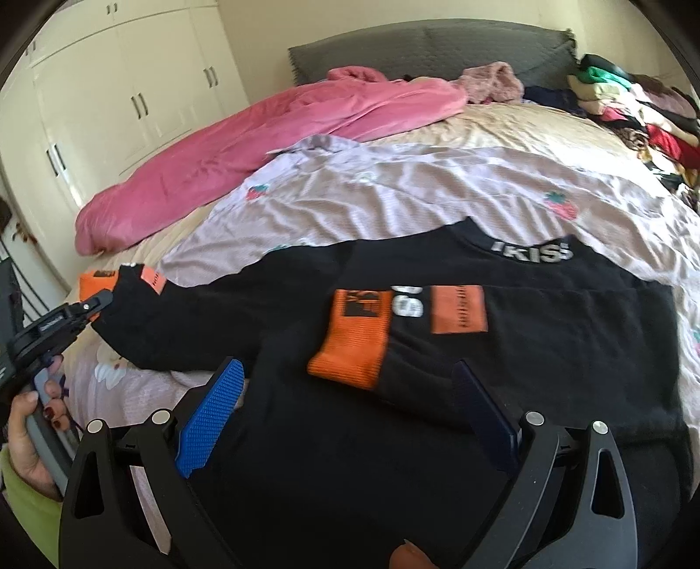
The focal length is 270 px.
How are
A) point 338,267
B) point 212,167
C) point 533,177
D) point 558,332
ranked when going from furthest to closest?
point 212,167 > point 533,177 > point 338,267 > point 558,332

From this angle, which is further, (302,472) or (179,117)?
(179,117)

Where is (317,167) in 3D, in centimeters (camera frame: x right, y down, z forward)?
(-6.7, -26.8, 55.4)

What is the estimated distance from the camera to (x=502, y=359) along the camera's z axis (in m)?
0.160

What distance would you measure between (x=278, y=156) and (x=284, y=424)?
0.645 m

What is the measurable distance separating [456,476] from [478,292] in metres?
0.146

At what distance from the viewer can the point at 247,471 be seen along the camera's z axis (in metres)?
0.136

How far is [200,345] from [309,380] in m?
0.132

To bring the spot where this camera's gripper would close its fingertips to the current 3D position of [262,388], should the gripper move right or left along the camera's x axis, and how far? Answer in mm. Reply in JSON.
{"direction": "left", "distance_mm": 63}

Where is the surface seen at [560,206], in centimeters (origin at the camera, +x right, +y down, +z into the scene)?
(29.7, -11.4, 27.6)

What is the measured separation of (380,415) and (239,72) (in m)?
3.074

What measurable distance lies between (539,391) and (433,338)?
0.298 feet

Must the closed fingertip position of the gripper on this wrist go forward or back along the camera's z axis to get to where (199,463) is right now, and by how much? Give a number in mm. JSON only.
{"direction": "back", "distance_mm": 67}

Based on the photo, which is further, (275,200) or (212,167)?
(212,167)

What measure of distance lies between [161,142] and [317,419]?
2.358 metres

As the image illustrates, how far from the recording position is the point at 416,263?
0.248 meters

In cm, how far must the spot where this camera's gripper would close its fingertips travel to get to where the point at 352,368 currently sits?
4.9

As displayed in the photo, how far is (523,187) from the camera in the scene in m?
0.317

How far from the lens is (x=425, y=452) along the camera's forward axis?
138 millimetres

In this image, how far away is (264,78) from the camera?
1910 millimetres

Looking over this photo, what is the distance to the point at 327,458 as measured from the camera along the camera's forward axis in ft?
0.473

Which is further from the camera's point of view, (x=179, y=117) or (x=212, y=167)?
(x=179, y=117)

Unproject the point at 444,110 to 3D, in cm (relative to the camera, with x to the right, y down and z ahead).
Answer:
(34.0, -62.5, 75.2)

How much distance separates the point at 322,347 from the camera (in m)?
0.202

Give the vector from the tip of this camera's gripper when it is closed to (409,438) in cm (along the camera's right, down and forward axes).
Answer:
(3.8, 5.8, 1.8)

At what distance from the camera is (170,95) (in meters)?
1.414

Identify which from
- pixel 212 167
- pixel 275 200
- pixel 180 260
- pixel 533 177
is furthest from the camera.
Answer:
pixel 212 167
